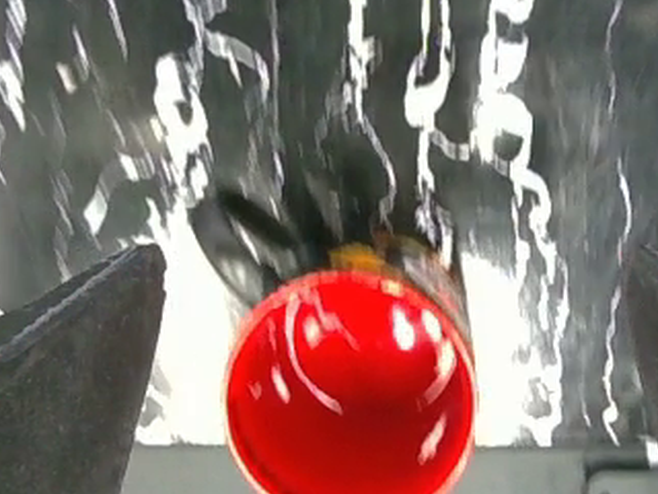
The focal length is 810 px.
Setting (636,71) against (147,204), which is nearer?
(636,71)

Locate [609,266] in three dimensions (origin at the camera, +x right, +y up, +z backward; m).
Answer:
(0.145, -0.010, -0.407)

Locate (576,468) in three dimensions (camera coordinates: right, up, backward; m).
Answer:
(0.131, -0.116, -0.427)

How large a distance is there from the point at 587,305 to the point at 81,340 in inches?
13.43

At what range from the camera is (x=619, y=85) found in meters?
0.389

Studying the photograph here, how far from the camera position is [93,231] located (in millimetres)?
443

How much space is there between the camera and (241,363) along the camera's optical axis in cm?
33.0

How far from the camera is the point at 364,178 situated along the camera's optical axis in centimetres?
41.7

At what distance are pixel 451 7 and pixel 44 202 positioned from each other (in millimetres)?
239

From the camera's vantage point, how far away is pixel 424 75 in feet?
1.320

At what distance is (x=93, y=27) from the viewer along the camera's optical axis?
0.423m

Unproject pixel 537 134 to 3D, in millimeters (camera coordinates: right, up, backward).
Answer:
(106, 57, -400)

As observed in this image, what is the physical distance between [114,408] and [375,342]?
0.292 m

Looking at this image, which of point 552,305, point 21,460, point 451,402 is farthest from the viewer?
point 552,305

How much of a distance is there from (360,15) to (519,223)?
134 millimetres

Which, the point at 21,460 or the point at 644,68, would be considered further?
the point at 644,68

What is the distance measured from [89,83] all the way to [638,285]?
1.161 ft

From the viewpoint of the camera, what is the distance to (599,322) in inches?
16.27

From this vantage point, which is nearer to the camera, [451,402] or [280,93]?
[451,402]

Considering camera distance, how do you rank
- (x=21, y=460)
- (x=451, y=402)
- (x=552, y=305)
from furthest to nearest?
1. (x=552, y=305)
2. (x=451, y=402)
3. (x=21, y=460)

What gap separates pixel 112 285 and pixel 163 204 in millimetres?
313

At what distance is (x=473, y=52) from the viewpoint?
397mm

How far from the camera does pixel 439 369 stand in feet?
1.300
